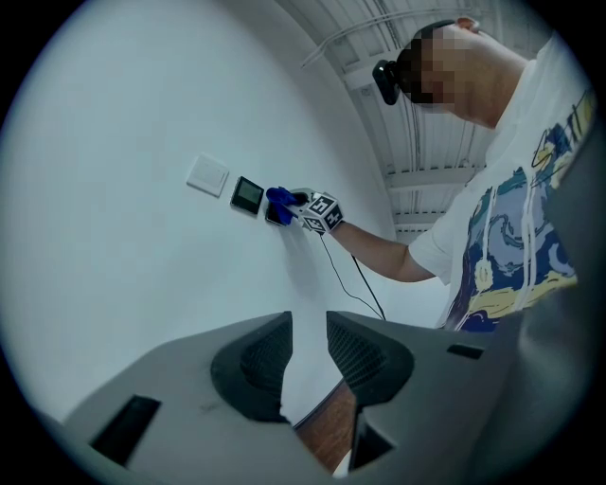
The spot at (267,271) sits 0.440 m from the camera.
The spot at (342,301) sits 0.849 m from the camera.
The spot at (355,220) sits 1.071 m from the camera.
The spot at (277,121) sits 0.484 m from the camera.
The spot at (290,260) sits 0.519 m from the camera.
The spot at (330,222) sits 0.364 m from the camera.
